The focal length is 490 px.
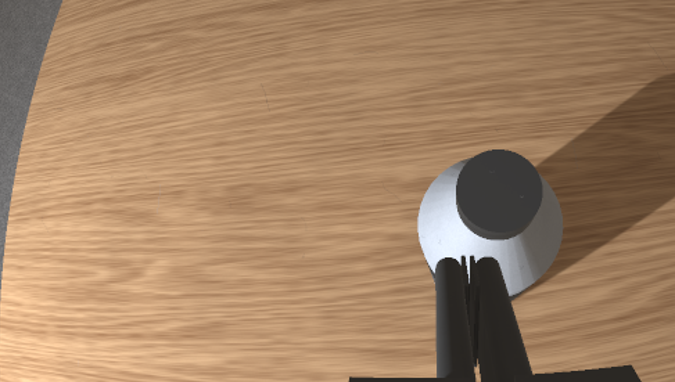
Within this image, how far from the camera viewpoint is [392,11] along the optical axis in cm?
38.1

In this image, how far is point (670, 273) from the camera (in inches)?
10.65

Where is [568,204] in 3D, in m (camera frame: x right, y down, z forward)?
(0.152, 0.010, 0.302)

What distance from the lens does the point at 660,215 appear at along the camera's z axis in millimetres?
283

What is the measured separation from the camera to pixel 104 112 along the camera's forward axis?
41.9cm

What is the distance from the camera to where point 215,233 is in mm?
355

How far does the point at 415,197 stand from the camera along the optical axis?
329mm

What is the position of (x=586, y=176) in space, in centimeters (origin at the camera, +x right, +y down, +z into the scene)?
(16.8, -0.9, 30.5)

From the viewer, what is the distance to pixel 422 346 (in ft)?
0.979

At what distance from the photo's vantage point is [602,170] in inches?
11.92
